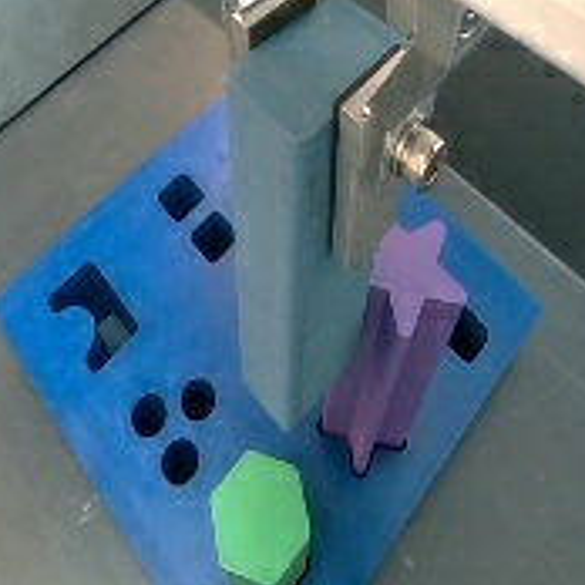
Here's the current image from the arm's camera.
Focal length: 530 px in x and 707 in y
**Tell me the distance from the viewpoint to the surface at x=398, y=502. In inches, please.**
The surface at x=398, y=502 sits about 10.2in away.

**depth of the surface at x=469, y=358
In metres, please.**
That's 0.327m.

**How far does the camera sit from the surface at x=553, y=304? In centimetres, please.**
The depth is 36.1cm.

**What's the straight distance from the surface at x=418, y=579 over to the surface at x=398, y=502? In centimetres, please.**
About 5.6cm apart.

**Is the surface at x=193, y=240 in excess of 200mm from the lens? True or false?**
true

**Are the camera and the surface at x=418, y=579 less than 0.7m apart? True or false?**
true

